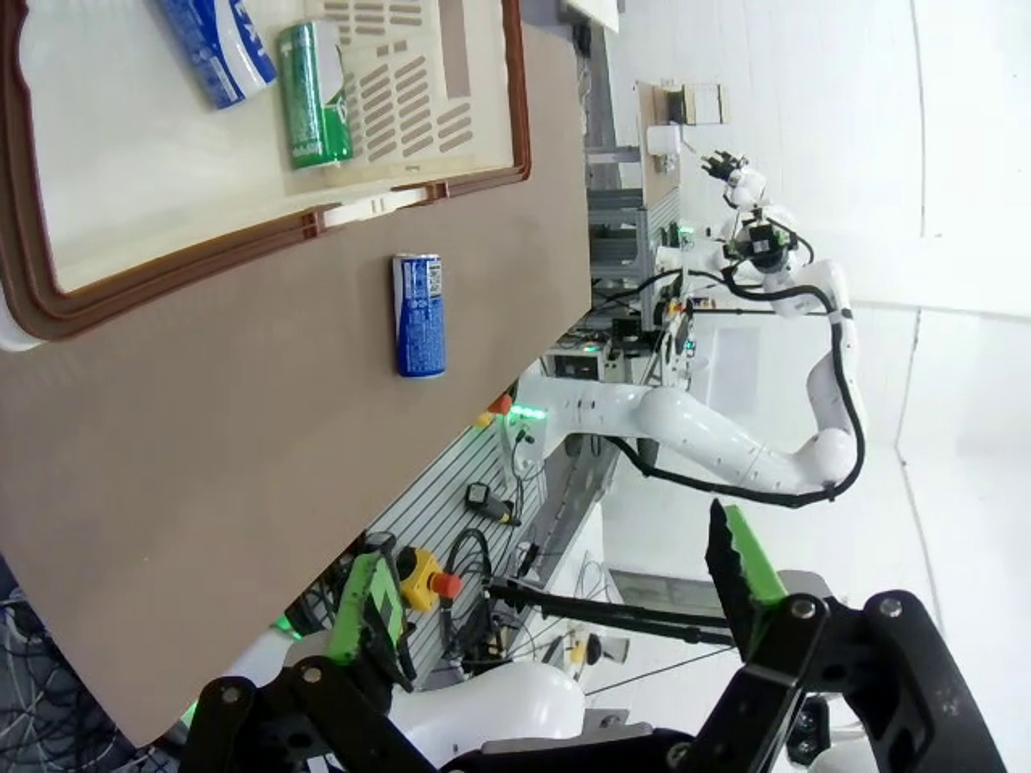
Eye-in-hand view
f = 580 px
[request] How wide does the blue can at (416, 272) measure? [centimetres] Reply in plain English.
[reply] The estimated width of the blue can at (416, 272) is 5.1 cm.
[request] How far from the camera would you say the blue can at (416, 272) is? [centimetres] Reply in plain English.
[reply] Seen from the camera, the blue can at (416, 272) lies at a depth of 60.3 cm.
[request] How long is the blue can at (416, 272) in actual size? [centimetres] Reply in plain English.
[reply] The estimated length of the blue can at (416, 272) is 13.4 cm.
